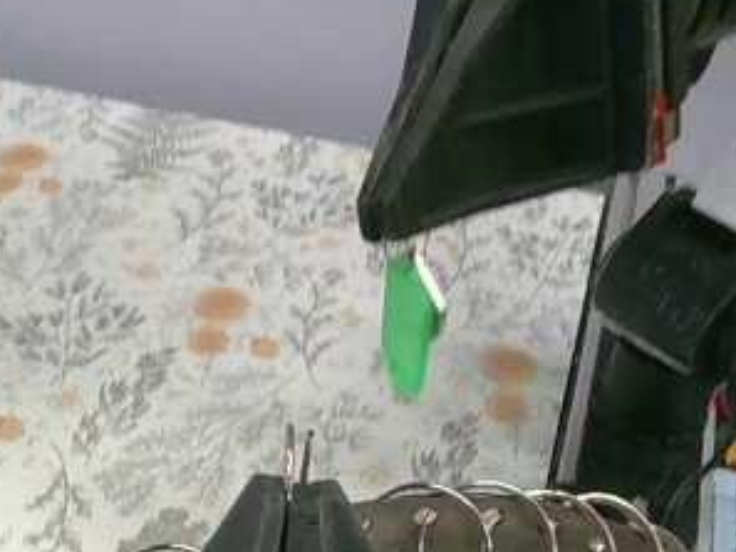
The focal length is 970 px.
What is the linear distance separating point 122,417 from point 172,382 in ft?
0.136

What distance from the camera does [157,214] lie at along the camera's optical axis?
2.507 ft

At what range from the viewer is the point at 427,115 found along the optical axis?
9.93 inches

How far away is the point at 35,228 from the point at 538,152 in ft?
1.801

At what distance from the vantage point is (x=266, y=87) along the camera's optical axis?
91.2 centimetres

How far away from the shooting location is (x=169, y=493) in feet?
1.767

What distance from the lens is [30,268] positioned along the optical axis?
697mm

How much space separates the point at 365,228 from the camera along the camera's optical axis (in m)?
0.247

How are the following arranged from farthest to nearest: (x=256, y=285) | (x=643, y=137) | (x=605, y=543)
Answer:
(x=256, y=285) → (x=643, y=137) → (x=605, y=543)

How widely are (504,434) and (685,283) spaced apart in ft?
0.495

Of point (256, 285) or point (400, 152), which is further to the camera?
point (256, 285)

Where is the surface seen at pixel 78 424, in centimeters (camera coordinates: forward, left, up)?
(57.6, 17.8, -9.1)

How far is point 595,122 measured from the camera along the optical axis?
280mm

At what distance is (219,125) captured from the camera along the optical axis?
0.881m

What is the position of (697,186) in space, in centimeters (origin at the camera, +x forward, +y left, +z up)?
(53.6, -17.6, 4.7)

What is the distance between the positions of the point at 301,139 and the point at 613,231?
0.280 metres

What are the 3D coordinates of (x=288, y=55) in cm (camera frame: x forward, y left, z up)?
(88.8, 7.3, 19.6)

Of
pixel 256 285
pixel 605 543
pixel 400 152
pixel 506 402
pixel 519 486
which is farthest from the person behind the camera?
pixel 256 285

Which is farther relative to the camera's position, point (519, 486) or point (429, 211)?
point (519, 486)

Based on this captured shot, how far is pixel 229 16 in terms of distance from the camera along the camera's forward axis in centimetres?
88.2

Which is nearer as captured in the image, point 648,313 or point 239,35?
point 648,313

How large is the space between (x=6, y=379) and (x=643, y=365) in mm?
392
